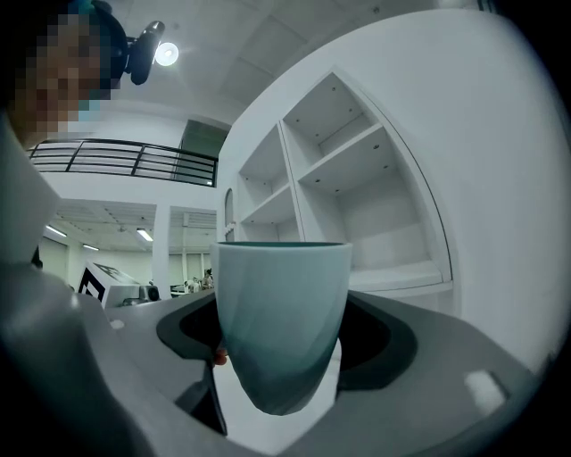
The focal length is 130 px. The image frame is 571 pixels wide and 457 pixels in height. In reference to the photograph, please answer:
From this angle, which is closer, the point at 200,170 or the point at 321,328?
the point at 321,328

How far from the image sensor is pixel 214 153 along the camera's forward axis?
3106 millimetres

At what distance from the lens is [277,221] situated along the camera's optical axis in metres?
0.754

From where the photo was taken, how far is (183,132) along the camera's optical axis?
7.185 ft

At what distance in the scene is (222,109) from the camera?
2.506 meters

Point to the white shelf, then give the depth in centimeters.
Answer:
[393,279], 19.8 centimeters

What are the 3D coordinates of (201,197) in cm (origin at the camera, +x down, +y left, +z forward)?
(-48.9, 138.6, 198.2)

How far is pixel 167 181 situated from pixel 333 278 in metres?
2.592

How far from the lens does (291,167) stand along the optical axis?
399mm

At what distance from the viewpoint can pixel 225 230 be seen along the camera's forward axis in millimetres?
794

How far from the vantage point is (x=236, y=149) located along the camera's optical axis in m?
1.618

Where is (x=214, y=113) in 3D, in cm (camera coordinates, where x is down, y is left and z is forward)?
(-267.8, 166.9, 239.5)

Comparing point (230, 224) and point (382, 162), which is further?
point (230, 224)

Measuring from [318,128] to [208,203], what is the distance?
2.097 metres

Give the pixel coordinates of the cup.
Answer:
(283,311)

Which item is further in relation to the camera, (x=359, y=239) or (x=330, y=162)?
(x=359, y=239)

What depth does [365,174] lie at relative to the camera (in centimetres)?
37.3

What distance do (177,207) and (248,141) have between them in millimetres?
1480

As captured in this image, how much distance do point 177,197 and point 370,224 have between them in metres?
2.416
